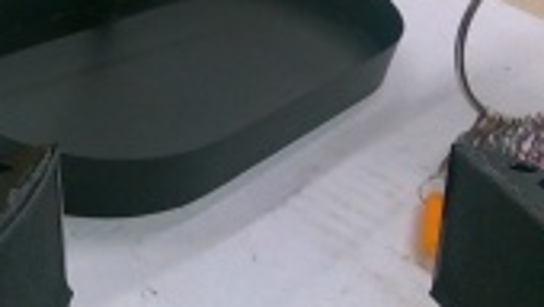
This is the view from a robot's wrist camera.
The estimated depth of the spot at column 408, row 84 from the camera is 17in.
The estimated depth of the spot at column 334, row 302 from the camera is 11in.
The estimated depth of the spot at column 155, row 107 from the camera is 13in.
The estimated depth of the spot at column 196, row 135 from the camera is 13in.
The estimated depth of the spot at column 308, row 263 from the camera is 11in.
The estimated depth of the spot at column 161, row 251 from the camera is 10in.
